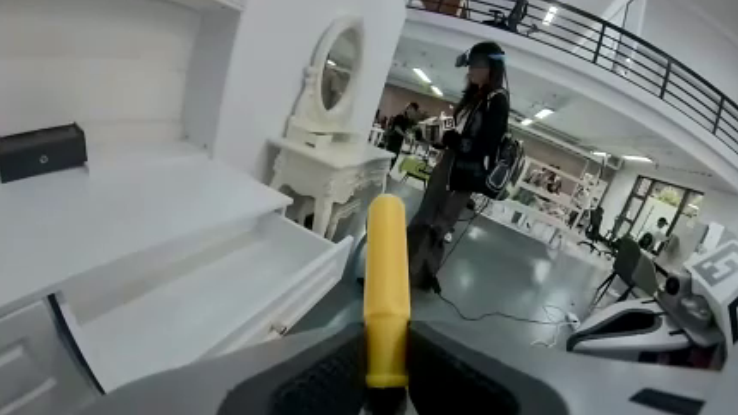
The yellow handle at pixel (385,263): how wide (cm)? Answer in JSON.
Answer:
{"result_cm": 2.0}
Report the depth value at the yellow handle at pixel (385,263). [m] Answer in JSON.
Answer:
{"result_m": 0.118}
